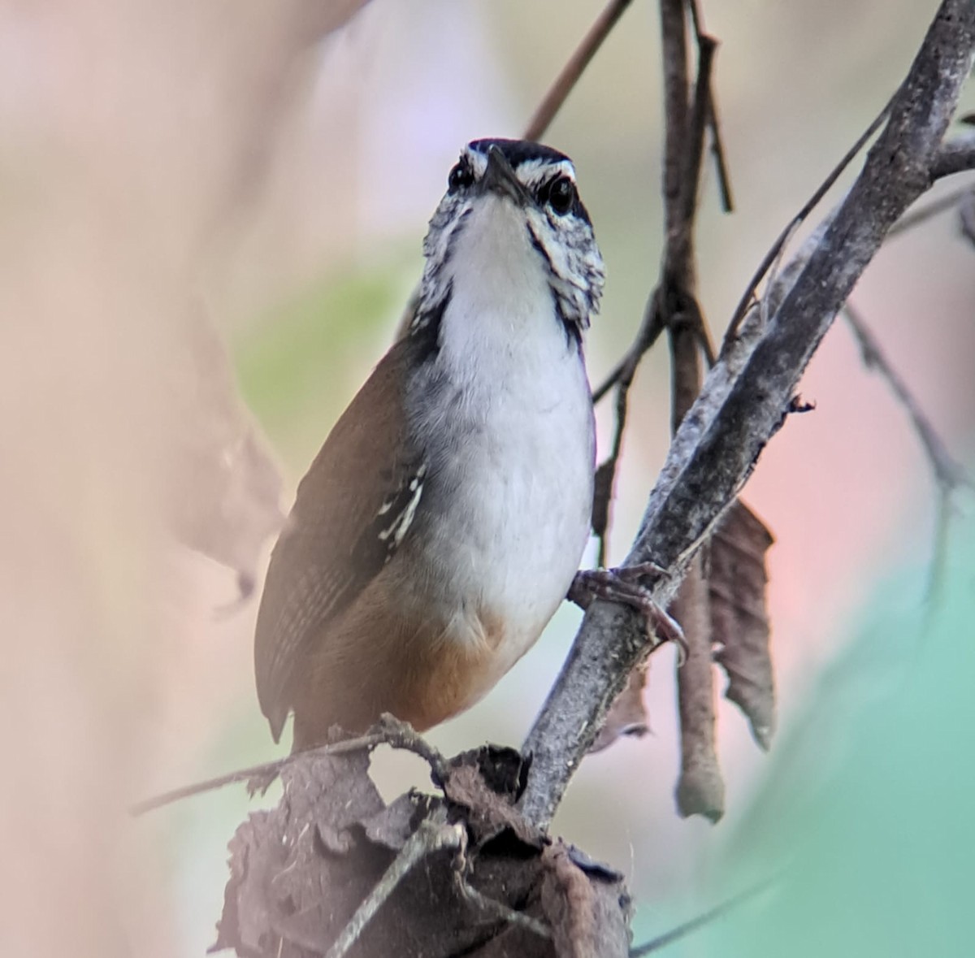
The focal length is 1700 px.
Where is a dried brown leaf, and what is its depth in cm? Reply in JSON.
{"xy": [744, 617], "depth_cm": 26.8}
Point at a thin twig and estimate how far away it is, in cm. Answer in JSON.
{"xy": [275, 768], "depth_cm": 19.1}
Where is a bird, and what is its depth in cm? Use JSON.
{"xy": [444, 470], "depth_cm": 25.4}
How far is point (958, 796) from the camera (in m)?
0.232
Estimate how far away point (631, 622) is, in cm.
23.5
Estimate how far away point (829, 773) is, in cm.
24.3
